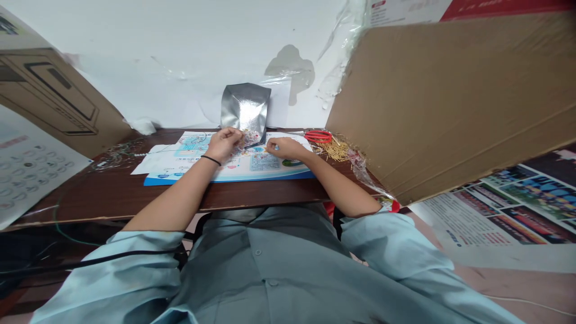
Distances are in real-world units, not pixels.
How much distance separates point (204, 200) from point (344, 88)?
555mm

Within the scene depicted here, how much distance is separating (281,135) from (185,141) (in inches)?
12.39

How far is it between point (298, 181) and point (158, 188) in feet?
1.079

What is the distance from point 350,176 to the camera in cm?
38.9

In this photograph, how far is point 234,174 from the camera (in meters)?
0.360

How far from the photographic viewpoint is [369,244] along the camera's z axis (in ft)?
0.734

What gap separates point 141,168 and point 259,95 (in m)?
0.413

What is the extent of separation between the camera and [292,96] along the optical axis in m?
0.469

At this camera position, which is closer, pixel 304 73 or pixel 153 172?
pixel 153 172

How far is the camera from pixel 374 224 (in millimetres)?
230

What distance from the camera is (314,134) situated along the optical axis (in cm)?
53.6

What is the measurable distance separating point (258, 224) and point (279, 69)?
572 mm

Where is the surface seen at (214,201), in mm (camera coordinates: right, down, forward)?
(-152, 108, 304)

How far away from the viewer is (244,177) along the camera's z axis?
0.355 metres

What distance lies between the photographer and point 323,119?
0.567 meters

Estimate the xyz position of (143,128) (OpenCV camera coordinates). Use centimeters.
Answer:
(-45.6, -14.6, 45.8)

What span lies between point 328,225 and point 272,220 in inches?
6.36

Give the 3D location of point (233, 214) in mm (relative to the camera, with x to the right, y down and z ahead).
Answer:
(-156, 204, 429)

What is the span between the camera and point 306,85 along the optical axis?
447mm
